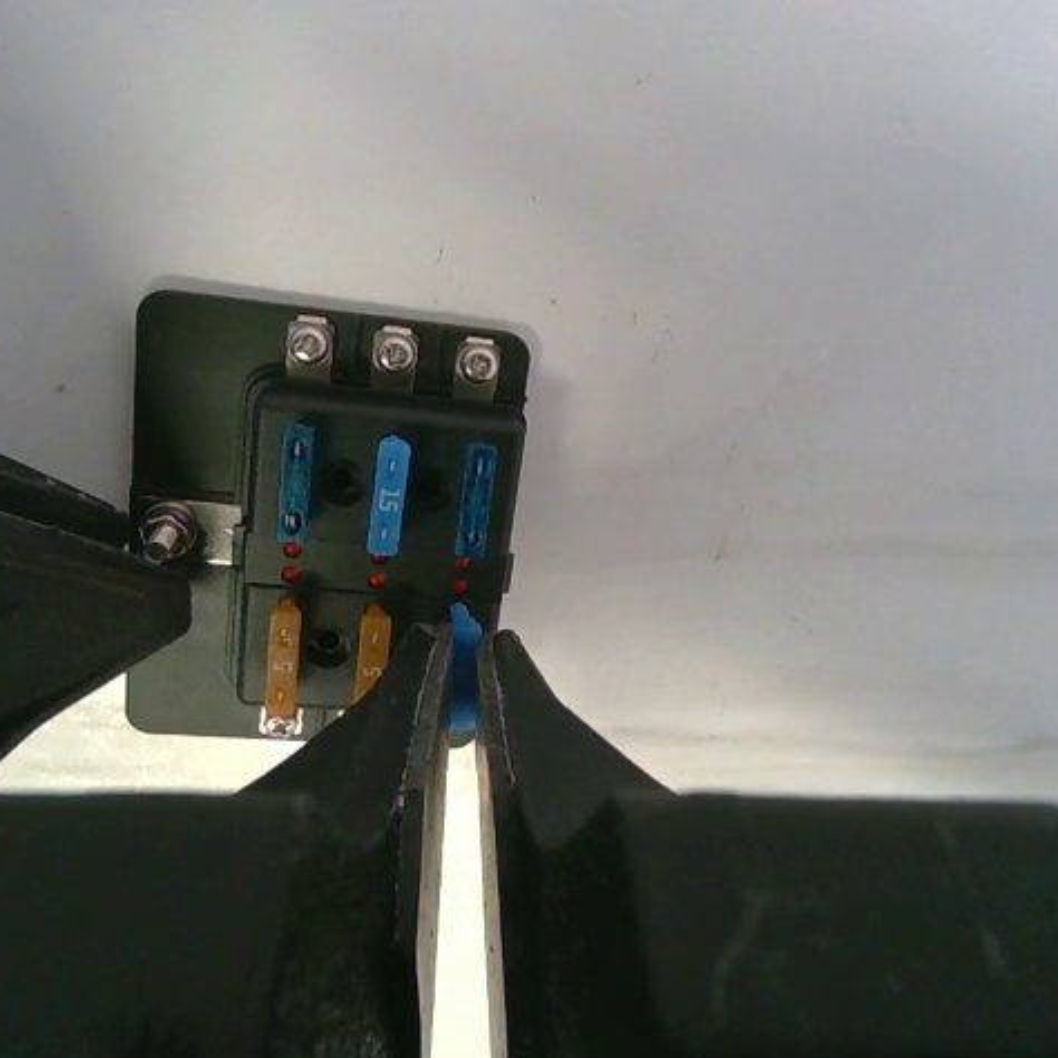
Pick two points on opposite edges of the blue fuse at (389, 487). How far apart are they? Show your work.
True size ≈ 2.1 cm
Edge pixels: (381, 554), (396, 437)
Size in the image = √((396 − 381)² + (554 − 437)²) = 118 px
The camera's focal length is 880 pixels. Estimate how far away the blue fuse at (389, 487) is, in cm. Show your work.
Depth = focal length × true size ÷ size in the image = 880 × 2.1 ÷ 118 = 15.7 cm
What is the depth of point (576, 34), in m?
0.154
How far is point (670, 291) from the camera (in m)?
0.169
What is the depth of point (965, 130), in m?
0.168
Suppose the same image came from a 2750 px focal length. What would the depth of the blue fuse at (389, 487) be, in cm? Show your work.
Depth = focal length × true size ÷ size in the image = 2750 × 2.1 ÷ 118 = 48.9 cm
